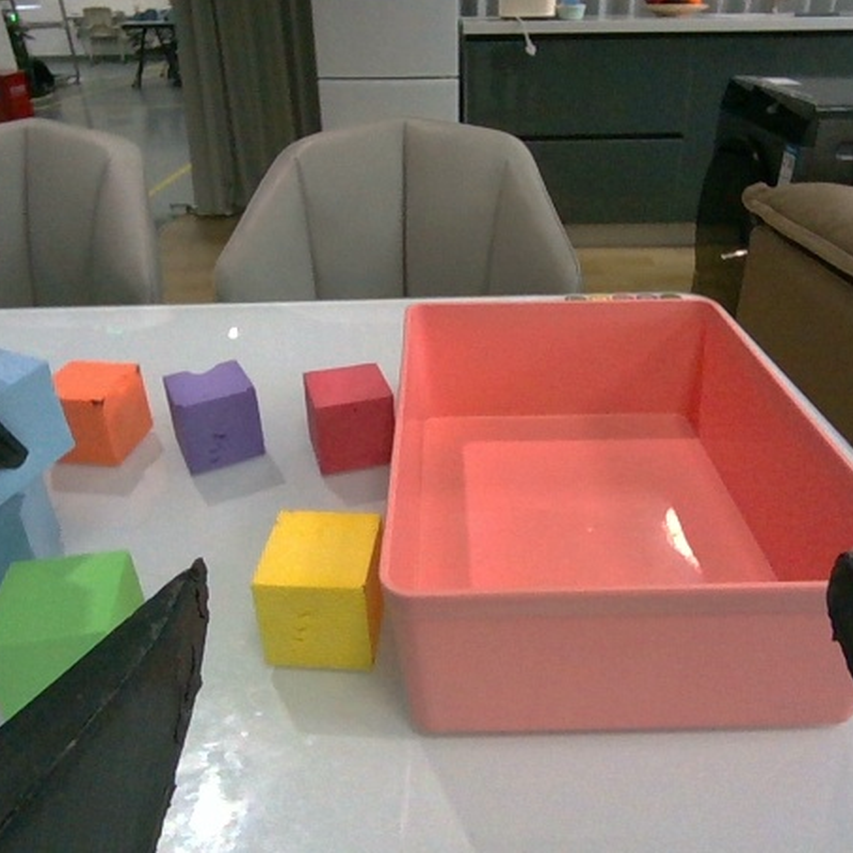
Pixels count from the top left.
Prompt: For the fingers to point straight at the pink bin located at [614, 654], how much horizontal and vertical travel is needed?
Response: 0.076 m to the right; 0.193 m down

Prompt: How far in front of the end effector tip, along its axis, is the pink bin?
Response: 0.160 m

